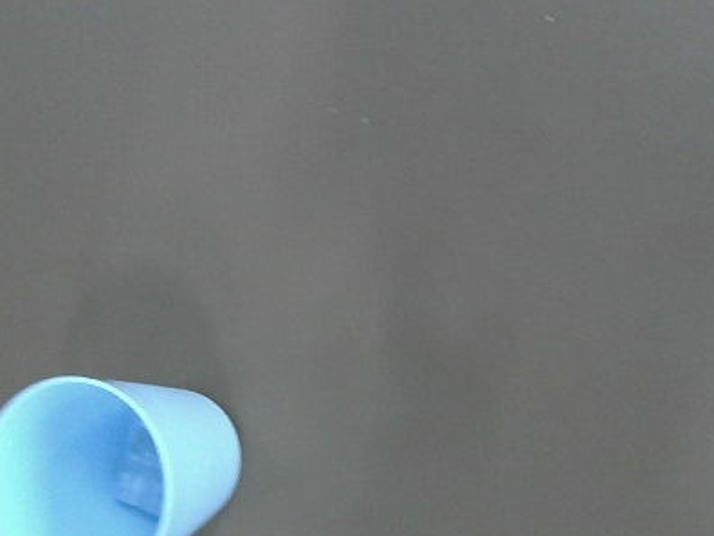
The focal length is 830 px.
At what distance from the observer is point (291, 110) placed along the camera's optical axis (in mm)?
372

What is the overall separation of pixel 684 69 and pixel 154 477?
280mm

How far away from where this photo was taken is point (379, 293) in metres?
0.354

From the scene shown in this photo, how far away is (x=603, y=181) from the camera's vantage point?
33.0 centimetres

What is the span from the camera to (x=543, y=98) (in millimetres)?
339

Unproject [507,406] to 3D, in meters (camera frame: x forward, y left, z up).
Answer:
(0.335, -0.061, -0.056)

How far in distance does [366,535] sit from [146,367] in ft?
0.405

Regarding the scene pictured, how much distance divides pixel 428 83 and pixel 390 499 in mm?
175

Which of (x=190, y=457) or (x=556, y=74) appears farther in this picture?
(x=556, y=74)

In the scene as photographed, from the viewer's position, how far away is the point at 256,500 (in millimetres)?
362

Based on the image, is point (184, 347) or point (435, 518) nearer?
point (435, 518)

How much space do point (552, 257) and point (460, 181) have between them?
0.050 m

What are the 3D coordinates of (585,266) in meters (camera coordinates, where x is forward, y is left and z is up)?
(0.330, -0.091, 0.001)

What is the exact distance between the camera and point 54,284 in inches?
15.74

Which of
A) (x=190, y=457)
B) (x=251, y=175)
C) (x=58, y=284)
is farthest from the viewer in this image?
(x=58, y=284)

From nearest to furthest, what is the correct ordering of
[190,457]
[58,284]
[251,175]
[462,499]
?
[190,457] → [462,499] → [251,175] → [58,284]

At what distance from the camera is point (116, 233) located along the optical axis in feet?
1.287

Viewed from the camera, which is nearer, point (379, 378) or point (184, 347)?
point (379, 378)

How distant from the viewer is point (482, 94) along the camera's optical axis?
34.7 cm

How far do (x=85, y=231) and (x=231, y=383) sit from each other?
103 mm

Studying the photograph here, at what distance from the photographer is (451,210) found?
13.68 inches

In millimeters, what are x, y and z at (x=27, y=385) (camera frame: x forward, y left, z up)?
(400, 154, -55)

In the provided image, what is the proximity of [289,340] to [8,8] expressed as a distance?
0.224 m
